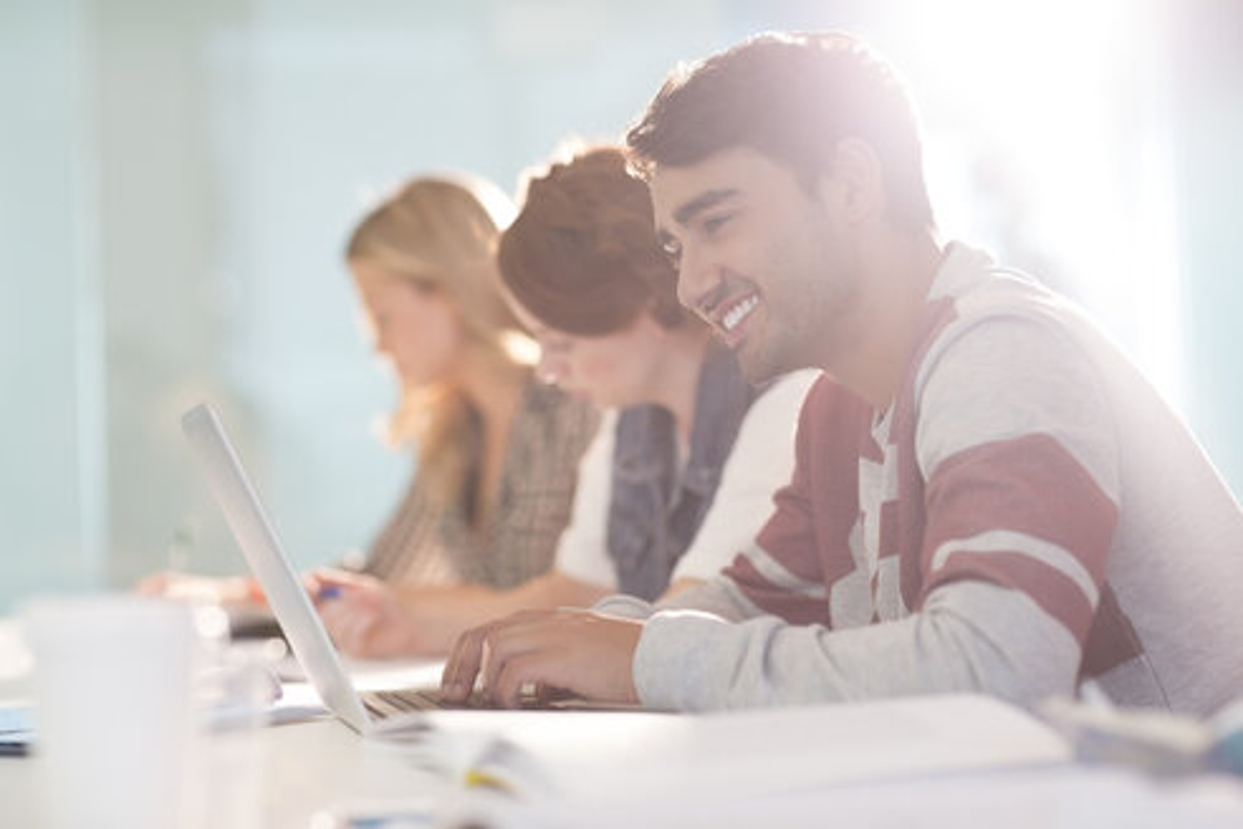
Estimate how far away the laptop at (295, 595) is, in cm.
165.5
